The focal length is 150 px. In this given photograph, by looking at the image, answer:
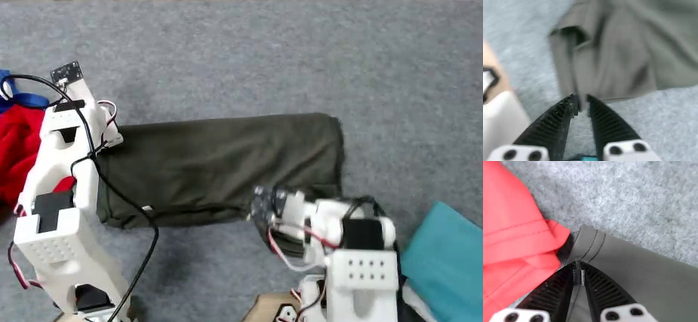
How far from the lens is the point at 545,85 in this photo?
6.37 inches

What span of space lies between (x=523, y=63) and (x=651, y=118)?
178 mm

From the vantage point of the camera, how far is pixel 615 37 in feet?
0.513

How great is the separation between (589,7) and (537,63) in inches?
2.89

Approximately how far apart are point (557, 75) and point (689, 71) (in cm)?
15.8

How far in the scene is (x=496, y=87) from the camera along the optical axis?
0.491 feet

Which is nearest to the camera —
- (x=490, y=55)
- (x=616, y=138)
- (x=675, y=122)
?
(x=616, y=138)

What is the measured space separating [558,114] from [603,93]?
7.7cm

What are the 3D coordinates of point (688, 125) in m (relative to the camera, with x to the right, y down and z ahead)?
(0.152, 0.071, 0.232)

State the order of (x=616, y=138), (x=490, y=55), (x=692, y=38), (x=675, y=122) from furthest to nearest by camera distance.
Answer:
1. (x=675, y=122)
2. (x=692, y=38)
3. (x=490, y=55)
4. (x=616, y=138)

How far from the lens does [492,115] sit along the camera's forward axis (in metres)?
0.143

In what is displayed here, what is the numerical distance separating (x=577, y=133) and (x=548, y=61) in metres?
0.102

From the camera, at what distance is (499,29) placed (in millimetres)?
135

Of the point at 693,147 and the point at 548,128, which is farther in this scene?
the point at 693,147

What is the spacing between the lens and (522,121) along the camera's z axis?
0.551 feet

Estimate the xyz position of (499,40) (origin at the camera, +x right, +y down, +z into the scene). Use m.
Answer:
(-0.080, -0.035, 0.138)

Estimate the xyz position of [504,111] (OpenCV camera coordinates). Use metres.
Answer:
(-0.083, 0.032, 0.151)

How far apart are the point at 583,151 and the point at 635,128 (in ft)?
0.258

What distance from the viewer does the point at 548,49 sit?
148 millimetres

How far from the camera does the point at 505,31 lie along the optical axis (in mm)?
136

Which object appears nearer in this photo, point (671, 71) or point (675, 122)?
point (671, 71)

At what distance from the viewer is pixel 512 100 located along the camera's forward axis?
0.156 meters

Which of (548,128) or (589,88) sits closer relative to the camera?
(548,128)
